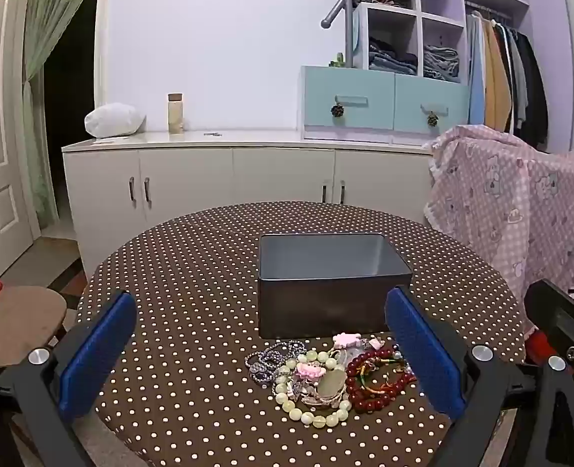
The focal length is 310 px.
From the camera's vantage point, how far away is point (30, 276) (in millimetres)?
1379

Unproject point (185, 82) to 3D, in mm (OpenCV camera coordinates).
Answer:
(-511, -763, 1374)

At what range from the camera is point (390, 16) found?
1.021m

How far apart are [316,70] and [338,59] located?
284mm

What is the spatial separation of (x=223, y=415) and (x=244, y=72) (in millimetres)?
1498

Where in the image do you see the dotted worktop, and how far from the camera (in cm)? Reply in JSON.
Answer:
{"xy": [210, 435], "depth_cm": 17.8}

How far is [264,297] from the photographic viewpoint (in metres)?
0.259

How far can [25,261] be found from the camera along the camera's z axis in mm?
1514

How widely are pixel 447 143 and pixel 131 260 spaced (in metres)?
1.133

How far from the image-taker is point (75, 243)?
1.808 metres

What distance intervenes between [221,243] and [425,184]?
3.140ft

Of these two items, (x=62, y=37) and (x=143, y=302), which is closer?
(x=143, y=302)

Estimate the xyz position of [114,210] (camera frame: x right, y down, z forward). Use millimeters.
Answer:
(-715, -84, 1145)

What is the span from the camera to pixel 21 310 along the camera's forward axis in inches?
22.92

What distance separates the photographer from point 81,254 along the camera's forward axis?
123.4 cm

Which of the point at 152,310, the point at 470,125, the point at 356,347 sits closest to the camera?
the point at 356,347

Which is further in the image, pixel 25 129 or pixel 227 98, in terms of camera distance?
pixel 25 129

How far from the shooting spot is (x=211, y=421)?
190 millimetres
